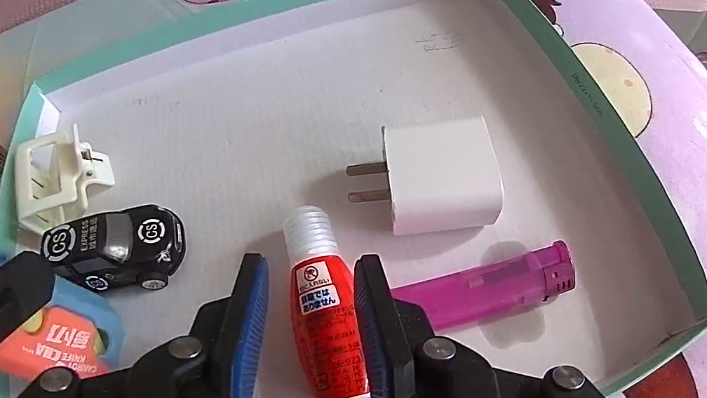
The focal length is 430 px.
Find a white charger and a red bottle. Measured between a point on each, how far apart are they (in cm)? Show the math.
White charger: at (444, 173), depth ≈ 15.1 cm
Red bottle: at (323, 315), depth ≈ 13.6 cm
Offset across the image ≈ 6.4 cm
Depth offset = 15.1 − 13.6 = 1.5 cm
Distance = √(offset across the image² + depth offset²) = √(6.4² + 1.5²) = 6.6 cm
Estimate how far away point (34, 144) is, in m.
0.198
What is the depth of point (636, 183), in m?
0.141
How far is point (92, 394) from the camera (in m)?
0.067
